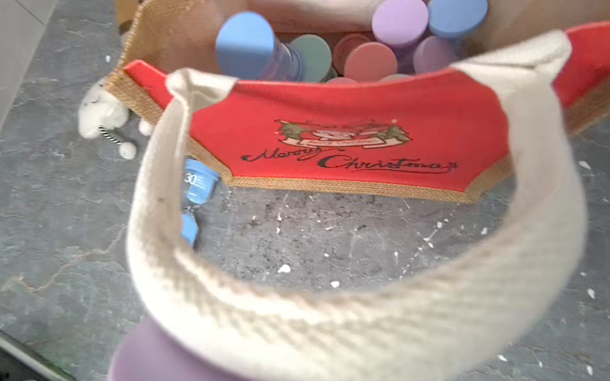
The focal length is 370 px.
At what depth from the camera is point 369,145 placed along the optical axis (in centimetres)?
24.7

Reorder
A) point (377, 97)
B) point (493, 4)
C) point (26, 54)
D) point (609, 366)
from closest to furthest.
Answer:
1. point (377, 97)
2. point (493, 4)
3. point (609, 366)
4. point (26, 54)

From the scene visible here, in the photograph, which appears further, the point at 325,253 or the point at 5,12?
the point at 5,12

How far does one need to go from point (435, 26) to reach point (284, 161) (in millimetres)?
161

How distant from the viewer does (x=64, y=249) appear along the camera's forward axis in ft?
1.41

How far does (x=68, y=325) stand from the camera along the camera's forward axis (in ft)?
1.34

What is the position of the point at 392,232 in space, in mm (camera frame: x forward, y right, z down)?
(398, 83, 38)

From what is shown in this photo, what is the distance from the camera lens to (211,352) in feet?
0.23

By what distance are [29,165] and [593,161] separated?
2.169 ft

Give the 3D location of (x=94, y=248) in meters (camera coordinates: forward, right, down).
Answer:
(0.427, -0.268, 0.069)

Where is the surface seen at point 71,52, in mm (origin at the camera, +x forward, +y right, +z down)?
(500, -362, -201)

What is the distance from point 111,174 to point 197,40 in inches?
11.05

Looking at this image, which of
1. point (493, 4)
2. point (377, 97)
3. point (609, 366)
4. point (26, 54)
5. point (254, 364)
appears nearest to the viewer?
point (254, 364)

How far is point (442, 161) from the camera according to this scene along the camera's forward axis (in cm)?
27.7

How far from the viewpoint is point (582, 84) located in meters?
0.18

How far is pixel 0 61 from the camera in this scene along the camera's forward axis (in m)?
0.50

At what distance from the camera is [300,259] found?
1.312 ft

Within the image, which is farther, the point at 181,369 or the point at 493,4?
the point at 493,4

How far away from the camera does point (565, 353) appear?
1.200ft

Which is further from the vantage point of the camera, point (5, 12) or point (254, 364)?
point (5, 12)

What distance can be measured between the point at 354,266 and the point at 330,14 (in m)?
0.23

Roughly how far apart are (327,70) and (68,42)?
0.44m

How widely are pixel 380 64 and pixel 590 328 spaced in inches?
10.65
